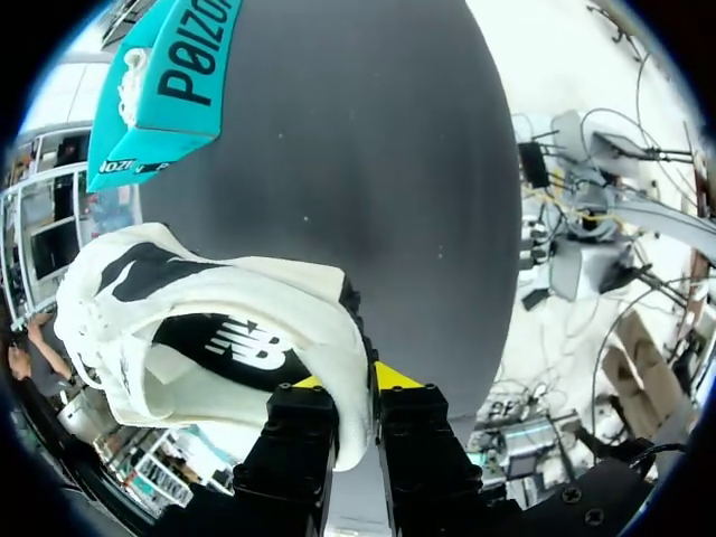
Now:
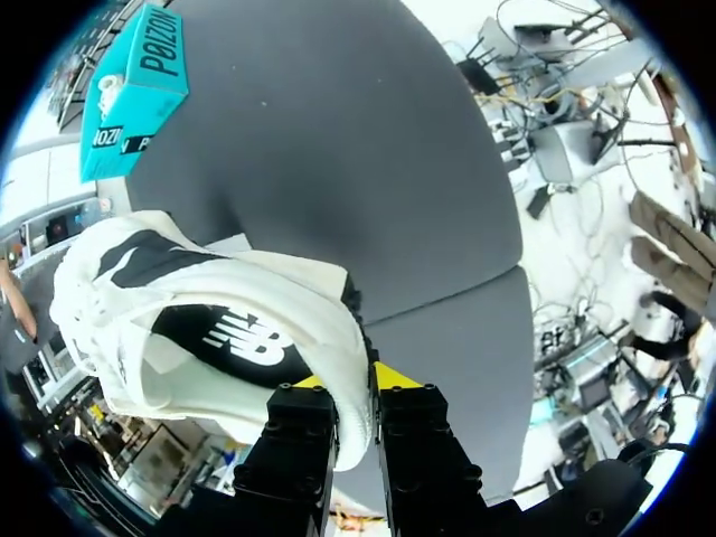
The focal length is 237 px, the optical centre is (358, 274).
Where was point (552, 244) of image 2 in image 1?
[532, 334]
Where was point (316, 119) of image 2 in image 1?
[358, 272]
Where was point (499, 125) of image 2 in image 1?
[531, 223]
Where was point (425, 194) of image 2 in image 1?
[425, 367]
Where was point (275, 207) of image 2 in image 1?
hidden
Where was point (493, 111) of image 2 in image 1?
[532, 206]
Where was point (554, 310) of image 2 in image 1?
[512, 386]
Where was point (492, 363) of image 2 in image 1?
hidden
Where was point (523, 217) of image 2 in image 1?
[516, 305]
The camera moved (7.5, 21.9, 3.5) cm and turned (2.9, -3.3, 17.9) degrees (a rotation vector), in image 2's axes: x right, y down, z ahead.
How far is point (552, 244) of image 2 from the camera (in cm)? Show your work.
Same point in image 1: (532, 334)
Lens distortion: too large to triangulate
Estimated depth ≈ 92.4 cm
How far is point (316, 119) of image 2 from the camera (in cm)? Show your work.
Same point in image 1: (358, 272)
Lens distortion: too large to triangulate
Estimated depth ≈ 26.6 cm
